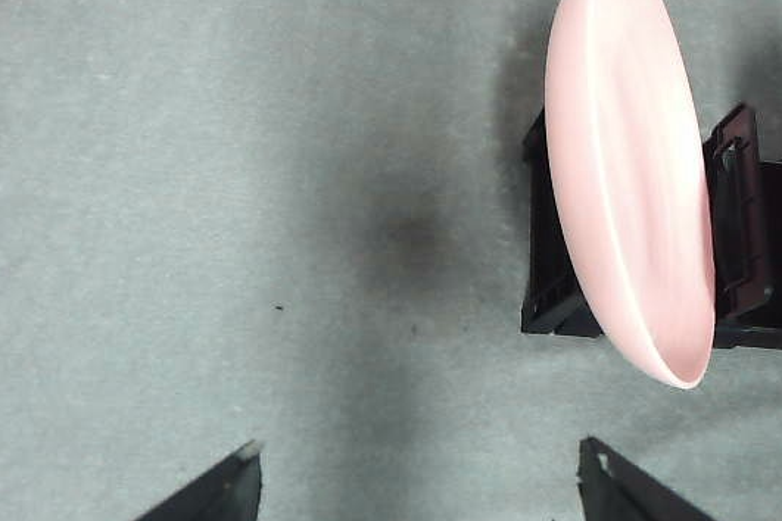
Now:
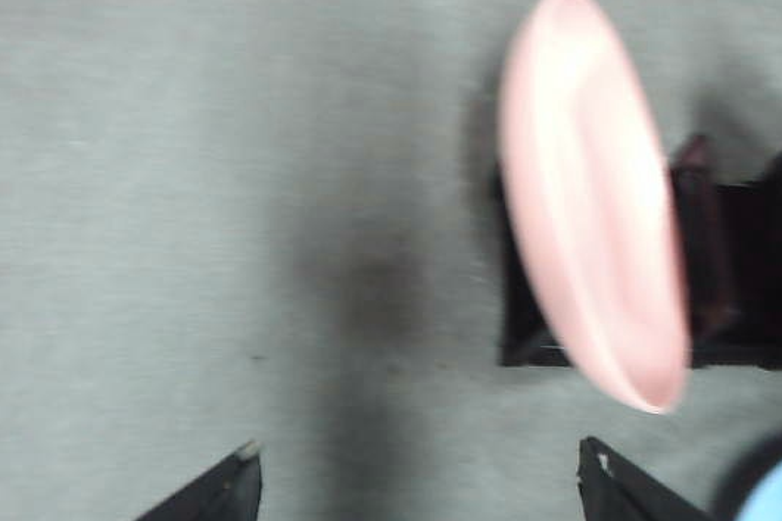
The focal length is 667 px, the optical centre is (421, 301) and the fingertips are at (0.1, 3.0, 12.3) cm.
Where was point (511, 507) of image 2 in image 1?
[525, 473]
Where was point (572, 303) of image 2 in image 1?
[608, 274]
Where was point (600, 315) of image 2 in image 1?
[634, 288]
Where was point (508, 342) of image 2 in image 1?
[531, 308]
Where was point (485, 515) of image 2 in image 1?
[498, 480]
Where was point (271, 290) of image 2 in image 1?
[295, 240]
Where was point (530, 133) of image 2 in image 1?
[576, 88]
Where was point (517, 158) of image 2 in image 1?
[561, 113]
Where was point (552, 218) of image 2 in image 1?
[595, 179]
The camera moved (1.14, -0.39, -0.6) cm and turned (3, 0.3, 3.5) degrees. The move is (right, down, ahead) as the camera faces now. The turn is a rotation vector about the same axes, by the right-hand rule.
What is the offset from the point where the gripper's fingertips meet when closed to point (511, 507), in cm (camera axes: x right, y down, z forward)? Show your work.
Same point in image 1: (525, 473)
Lens distortion: small
With the camera's turn undone = (525, 473) rotated by (-3, -0.3, -3.5) degrees = (534, 504)
Parallax in x = 534 - 511 = 23 px
Pixels from centre = 534 - 421 = 113 px
Depth = (focal length · move right - pixels from centre · move ahead) / parallax = (667 · 1.14 - 113 · (-0.6)) / 23 = (760.38 - (-67.8)) / 23 = 828.18 / 23 = 36.0 cm
Right of the camera = (x - centre x) · depth / focal length = (511 - 421) · 36.0 / 667 = 4.9 cm
Down from the camera = (y - centre y) · depth / focal length = (507 - 301) · 36.0 / 667 = 11.1 cm
From the fingertips = (right, down, depth) - fingertips = (4.9, 11.1, 36.0) - (0.1, 3.0, 12.3) = (4.8, 8.1, 23.7) cm
Would the fingertips close on that exact spot? no
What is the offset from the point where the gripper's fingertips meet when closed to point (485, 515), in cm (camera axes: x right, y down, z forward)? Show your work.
Same point in image 1: (498, 480)
Lens distortion: small
With the camera's turn undone = (498, 480) rotated by (-3, -0.3, -3.5) degrees = (508, 513)
Parallax in x = 508 - 485 = 23 px
Pixels from centre = 508 - 421 = 87 px
Depth = (focal length · move right - pixels from centre · move ahead) / parallax = (667 · 1.14 - 87 · (-0.6)) / 23 = (760.38 - (-52.2)) / 23 = 812.58 / 23 = 35.3 cm
Right of the camera = (x - centre x) · depth / focal length = (485 - 421) · 35.3 / 667 = 3.4 cm
Down from the camera = (y - centre y) · depth / focal length = (515 - 301) · 35.3 / 667 = 11.3 cm
From the fingertips = (right, down, depth) - fingertips = (3.4, 11.3, 35.3) - (0.1, 3.0, 12.3) = (3.3, 8.3, 23.0) cm
Would the fingertips close on that exact spot? no
